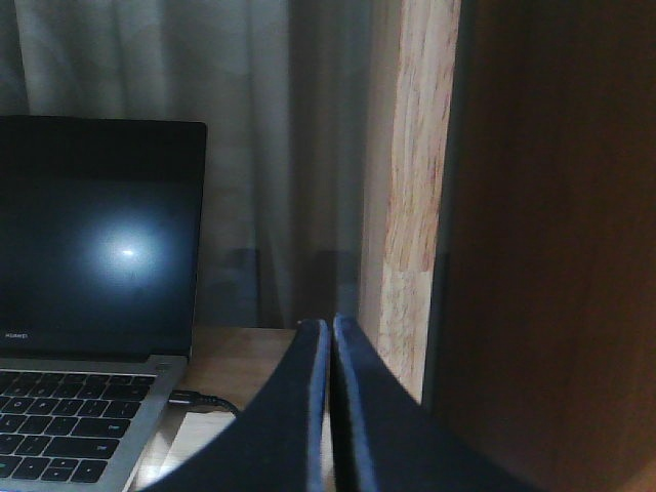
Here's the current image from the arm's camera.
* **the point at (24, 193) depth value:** 0.483 m.
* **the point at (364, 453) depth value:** 0.067 m.
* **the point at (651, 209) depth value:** 0.312 m.
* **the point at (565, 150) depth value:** 0.391 m.
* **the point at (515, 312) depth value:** 0.459 m.
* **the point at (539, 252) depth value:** 0.422 m.
